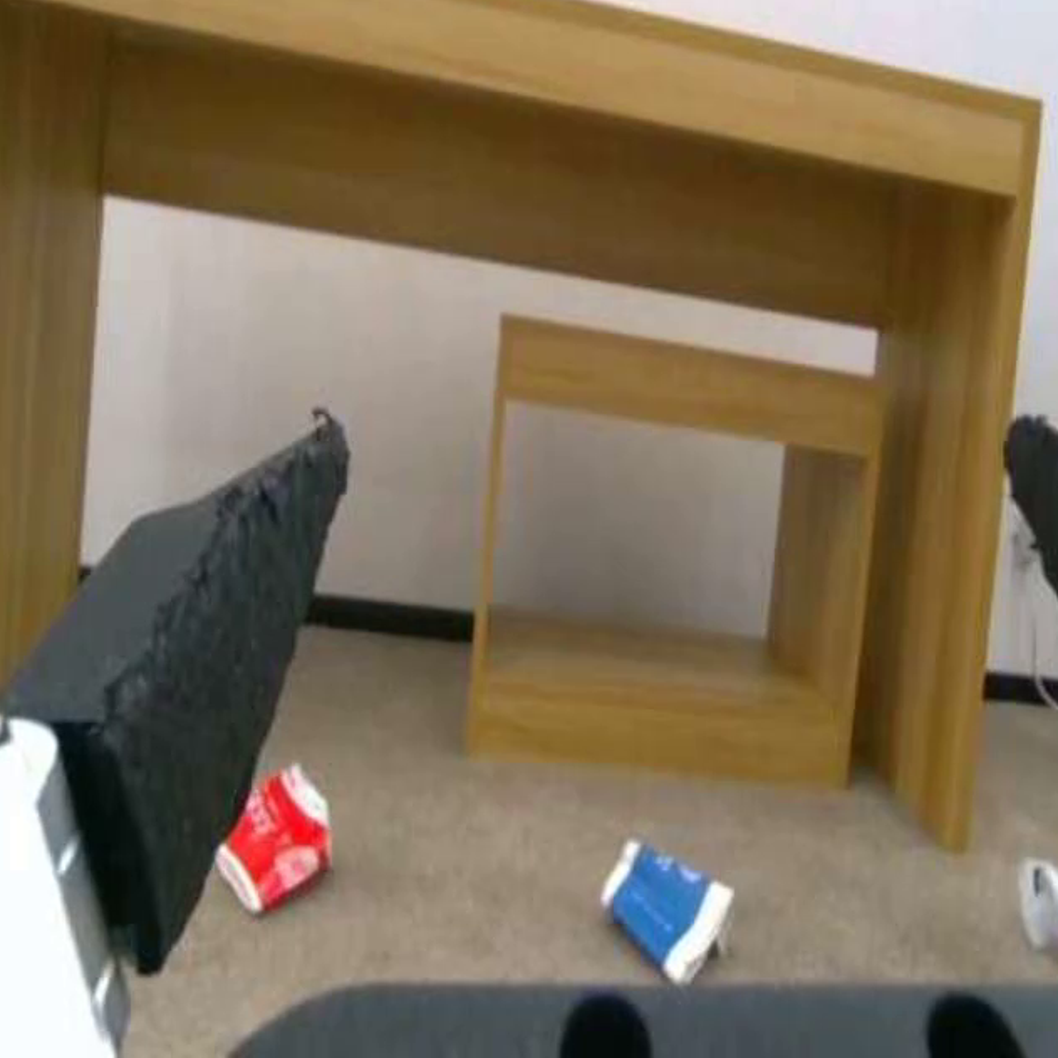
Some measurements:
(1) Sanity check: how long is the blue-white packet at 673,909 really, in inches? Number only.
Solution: 4.9
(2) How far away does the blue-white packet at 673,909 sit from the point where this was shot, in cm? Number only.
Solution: 80.3
